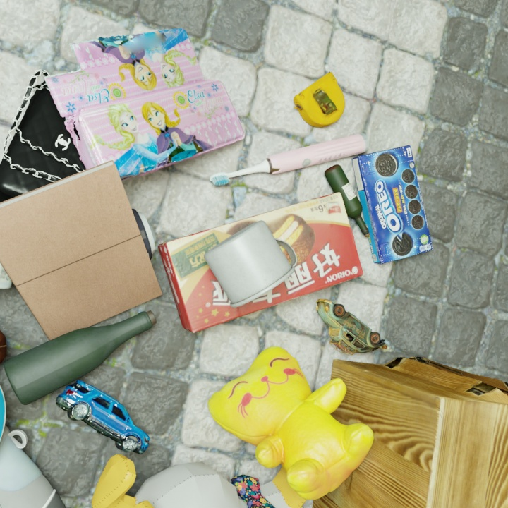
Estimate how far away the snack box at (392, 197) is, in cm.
88.5
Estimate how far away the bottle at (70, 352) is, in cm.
74.8
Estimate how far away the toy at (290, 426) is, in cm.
77.0
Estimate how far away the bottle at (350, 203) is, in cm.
86.7
